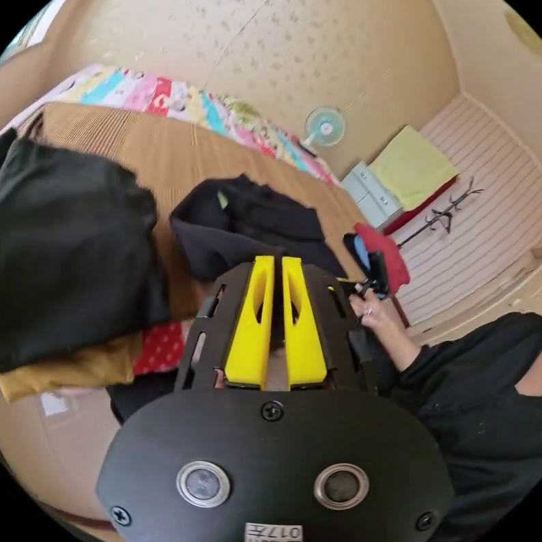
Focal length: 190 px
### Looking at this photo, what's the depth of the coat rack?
Approximately 177.8 cm

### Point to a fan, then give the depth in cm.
column 325, row 126, 140.2 cm

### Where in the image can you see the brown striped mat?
column 176, row 152

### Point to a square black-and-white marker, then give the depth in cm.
Not in this picture

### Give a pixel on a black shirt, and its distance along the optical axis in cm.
column 244, row 220, 53.6 cm

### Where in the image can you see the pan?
Pan not visible

